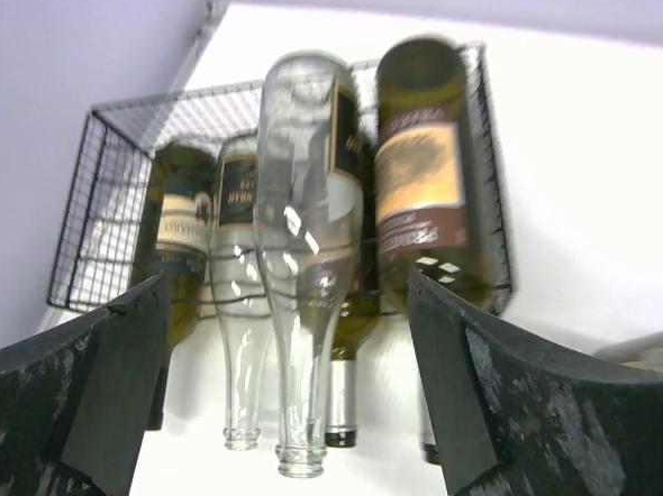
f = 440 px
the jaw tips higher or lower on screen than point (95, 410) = higher
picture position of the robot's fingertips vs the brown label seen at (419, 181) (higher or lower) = lower
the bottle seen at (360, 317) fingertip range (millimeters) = 244
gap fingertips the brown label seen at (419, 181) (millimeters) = 164
